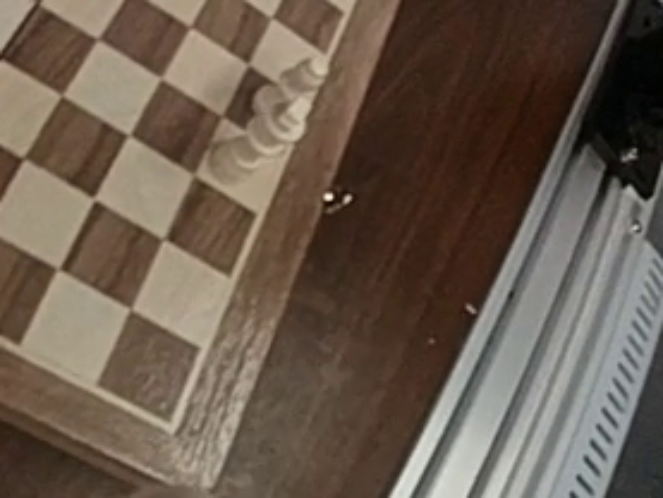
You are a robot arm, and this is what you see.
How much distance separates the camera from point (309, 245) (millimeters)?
361 mm
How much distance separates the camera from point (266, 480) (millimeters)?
317 mm
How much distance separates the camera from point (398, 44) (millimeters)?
431 mm
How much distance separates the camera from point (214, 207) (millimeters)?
311 mm
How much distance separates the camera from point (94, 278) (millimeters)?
275 mm
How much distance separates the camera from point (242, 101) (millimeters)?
333 mm
